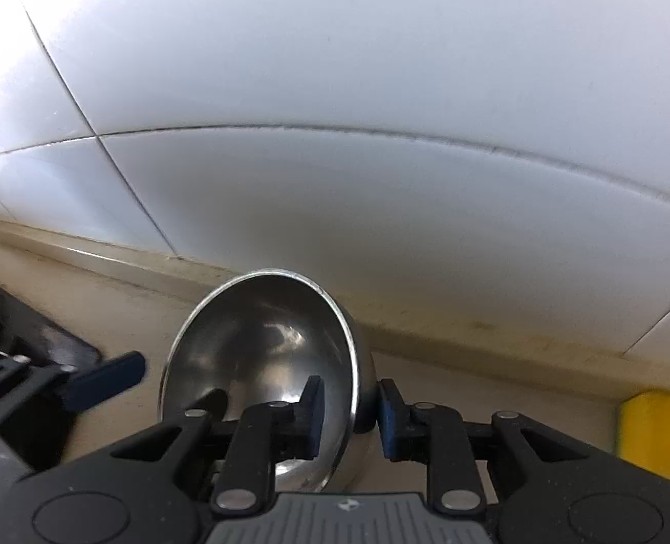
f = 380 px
Operator: How far away from the viewer does the yellow sponge @ x=666, y=434 sit (m)?
Robot: 0.157 metres.
Operator: Farther one, pixel x=431, y=197 or the black dish rack @ x=32, y=336?
Robot: The black dish rack @ x=32, y=336.
Operator: does pixel x=64, y=133 exceed 0.08 metres in distance from the camera
(Y/N)
Robot: Y.
Operator: Which has the larger depth value, the bowl @ x=263, y=351 or pixel x=619, y=117?
Robot: The bowl @ x=263, y=351.
Operator: depth from camera for pixel x=435, y=461
Give it in m.
Robot: 0.066 metres.
Operator: Farther one, pixel x=251, y=305 or pixel x=469, y=66?
Robot: Pixel x=251, y=305.
